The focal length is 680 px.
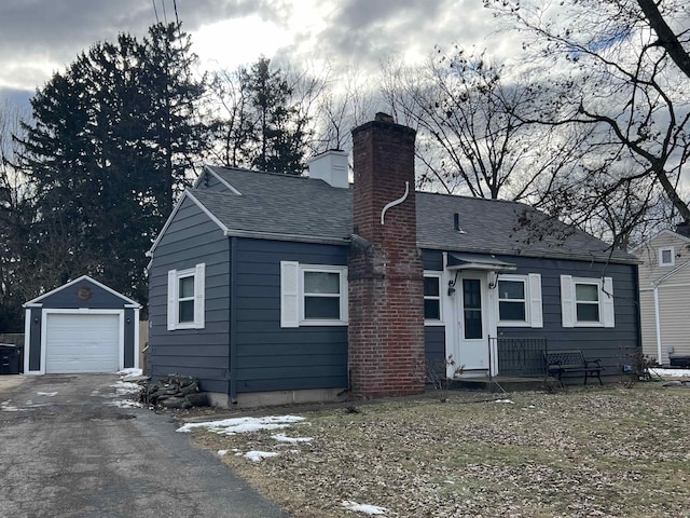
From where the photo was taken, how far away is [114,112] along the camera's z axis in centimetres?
3456

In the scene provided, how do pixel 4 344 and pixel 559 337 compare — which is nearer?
pixel 559 337

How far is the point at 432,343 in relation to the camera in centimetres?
1403

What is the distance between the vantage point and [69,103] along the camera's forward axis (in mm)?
34156

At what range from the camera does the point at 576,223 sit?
8.61 m

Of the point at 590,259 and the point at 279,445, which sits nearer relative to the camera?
the point at 279,445

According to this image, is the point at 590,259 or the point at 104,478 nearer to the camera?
the point at 104,478

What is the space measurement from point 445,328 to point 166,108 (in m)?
25.7

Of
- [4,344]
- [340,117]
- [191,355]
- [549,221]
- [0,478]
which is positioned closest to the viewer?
[0,478]

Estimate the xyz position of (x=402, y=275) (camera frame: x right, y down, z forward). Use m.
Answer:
(1.10, 0.32, 12.89)

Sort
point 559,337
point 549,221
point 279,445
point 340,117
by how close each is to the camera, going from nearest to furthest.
point 279,445, point 549,221, point 559,337, point 340,117

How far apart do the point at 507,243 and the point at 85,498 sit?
11.9 m

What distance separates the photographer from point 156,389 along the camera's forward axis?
1267 cm

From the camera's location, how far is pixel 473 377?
14469 millimetres

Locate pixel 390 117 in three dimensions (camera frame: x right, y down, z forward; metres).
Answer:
(0.91, -2.82, 13.45)

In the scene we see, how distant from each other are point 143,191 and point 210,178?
62.5 ft

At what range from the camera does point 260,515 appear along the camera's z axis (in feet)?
17.3

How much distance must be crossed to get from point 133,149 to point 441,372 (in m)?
24.8

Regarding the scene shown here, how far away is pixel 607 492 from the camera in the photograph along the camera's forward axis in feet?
19.5

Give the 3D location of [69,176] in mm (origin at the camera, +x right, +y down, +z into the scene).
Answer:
(-13489, -4039, 33156)

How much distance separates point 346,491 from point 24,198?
107 feet

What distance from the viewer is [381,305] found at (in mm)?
12547

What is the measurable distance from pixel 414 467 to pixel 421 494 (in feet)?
3.15
